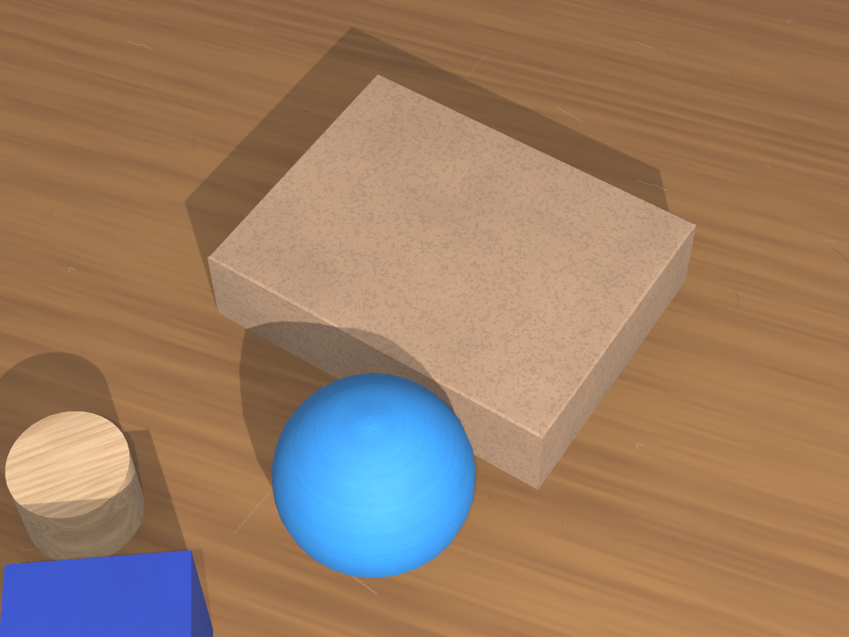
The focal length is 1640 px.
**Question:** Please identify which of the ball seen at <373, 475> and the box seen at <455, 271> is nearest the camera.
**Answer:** The ball sits closer.

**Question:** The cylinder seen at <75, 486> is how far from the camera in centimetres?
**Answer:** 53.7cm or so.

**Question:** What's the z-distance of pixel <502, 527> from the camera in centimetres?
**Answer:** The depth is 56.2cm.

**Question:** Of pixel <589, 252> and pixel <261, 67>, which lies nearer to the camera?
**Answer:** It's pixel <589, 252>.

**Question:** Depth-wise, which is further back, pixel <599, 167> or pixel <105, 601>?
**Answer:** pixel <599, 167>

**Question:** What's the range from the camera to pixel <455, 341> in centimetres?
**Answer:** Its depth is about 56.4cm.

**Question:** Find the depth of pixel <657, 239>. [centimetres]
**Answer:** The depth is 58.9cm.

